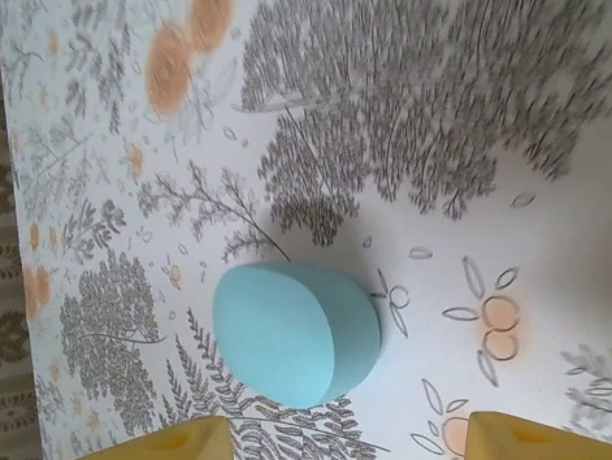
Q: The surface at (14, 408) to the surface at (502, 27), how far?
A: 54.1 centimeters
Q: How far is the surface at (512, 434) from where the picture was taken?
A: 7.7 centimeters
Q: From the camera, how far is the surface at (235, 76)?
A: 20.1 centimeters
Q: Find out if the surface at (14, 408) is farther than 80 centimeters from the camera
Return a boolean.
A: false
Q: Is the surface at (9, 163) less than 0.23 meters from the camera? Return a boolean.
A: false
